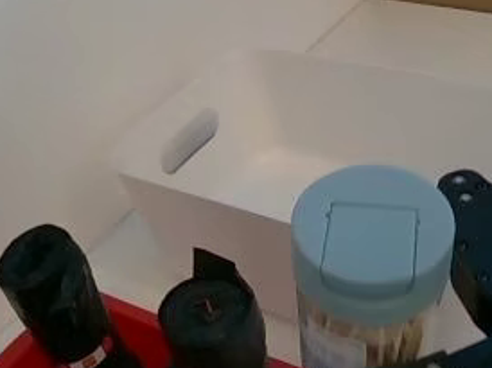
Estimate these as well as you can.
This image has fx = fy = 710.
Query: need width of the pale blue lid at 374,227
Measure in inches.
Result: 1.8 inches
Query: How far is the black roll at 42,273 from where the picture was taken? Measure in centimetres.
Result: 36.5 centimetres
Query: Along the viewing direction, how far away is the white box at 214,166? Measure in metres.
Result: 0.634 metres
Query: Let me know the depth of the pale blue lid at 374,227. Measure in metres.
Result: 0.212 metres
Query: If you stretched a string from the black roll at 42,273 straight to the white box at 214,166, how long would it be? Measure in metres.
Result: 0.279 metres
